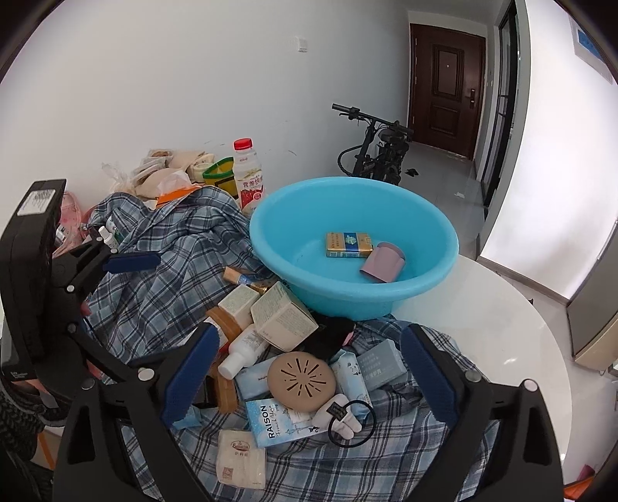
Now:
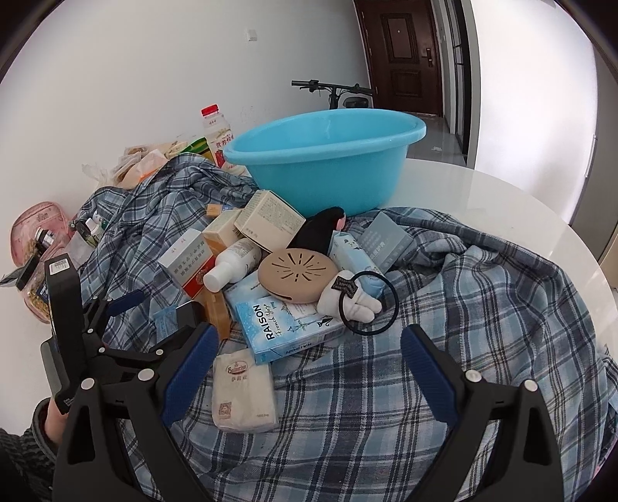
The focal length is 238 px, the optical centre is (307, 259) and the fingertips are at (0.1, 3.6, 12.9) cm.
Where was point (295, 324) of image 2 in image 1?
[292, 427]
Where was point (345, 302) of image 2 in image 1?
[334, 423]
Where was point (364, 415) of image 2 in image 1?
[327, 493]
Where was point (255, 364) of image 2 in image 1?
[256, 447]
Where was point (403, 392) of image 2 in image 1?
[359, 483]
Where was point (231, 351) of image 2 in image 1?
[235, 426]
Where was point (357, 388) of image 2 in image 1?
[327, 473]
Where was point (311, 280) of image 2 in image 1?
[312, 396]
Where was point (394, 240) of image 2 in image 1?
[390, 372]
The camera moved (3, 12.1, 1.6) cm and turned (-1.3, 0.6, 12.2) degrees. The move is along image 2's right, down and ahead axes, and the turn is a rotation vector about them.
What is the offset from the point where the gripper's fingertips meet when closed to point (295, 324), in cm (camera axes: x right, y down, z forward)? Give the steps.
Match in image 1: (292, 427)
Lens distortion: too large to triangulate
Depth by eye: about 19.6 cm
Right of the camera = (x - centre x) * depth / focal length = (295 - 307) * 19.6 / 238 = -1.0 cm
Down from the camera = (y - centre y) * depth / focal length = (324 - 259) * 19.6 / 238 = 5.4 cm
From the fingertips = (right, down, depth) - fingertips = (-1.0, 5.4, 19.6) - (0.1, 3.6, 12.9) = (-1.1, 1.8, 6.7) cm
Between the fingers? no
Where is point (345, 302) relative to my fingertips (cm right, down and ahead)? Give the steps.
Match in image 1: (334, 423)
Lens distortion: too large to triangulate
Depth by eye: about 19.0 cm
Right of the camera = (x - centre x) * depth / focal length = (345 - 307) * 19.0 / 238 = 3.0 cm
Down from the camera = (y - centre y) * depth / focal length = (302 - 259) * 19.0 / 238 = 3.4 cm
From the fingertips = (right, down, depth) - fingertips = (3.0, 3.4, 19.0) - (0.1, 3.6, 12.9) = (2.9, -0.2, 6.1) cm
Between the fingers? no
